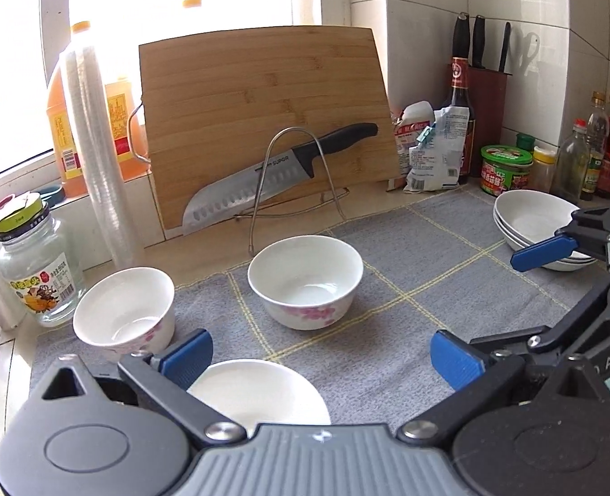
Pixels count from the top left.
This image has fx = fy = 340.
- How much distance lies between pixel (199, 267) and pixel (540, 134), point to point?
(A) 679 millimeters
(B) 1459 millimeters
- A
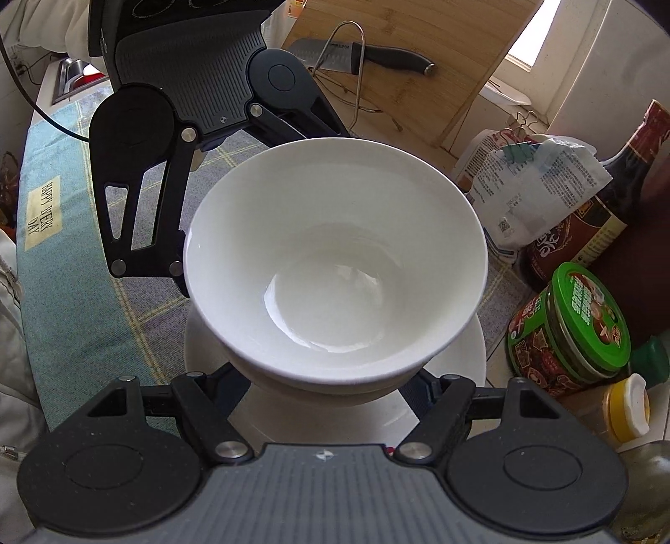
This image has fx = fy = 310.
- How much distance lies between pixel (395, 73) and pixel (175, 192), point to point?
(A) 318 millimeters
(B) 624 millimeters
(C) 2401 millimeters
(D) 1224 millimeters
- A
